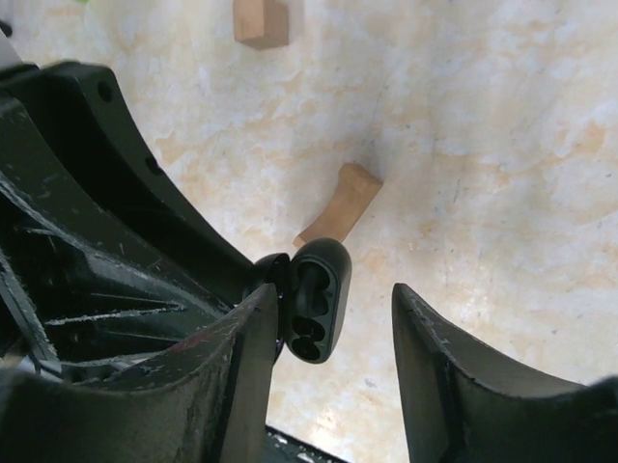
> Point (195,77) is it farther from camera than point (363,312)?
yes
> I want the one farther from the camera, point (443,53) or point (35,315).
point (443,53)
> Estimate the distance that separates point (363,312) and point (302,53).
20.6 cm
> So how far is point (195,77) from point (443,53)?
22.5 cm
